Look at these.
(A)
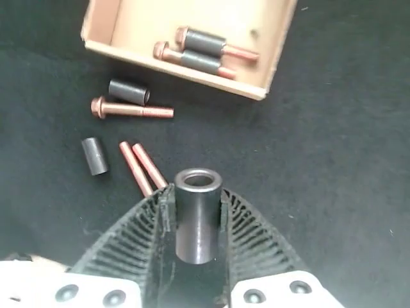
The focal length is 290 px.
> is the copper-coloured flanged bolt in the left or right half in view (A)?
left
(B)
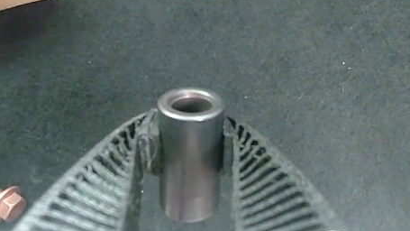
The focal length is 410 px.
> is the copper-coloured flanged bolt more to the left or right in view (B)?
left
